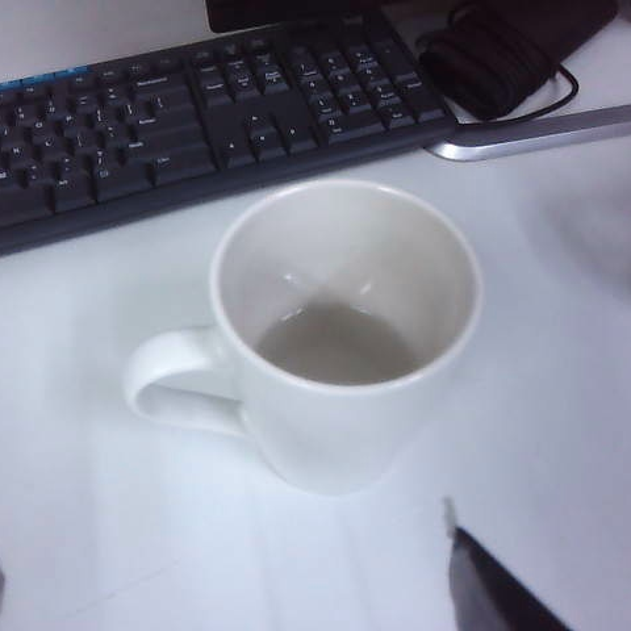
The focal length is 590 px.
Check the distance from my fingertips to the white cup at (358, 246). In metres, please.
0.152 metres

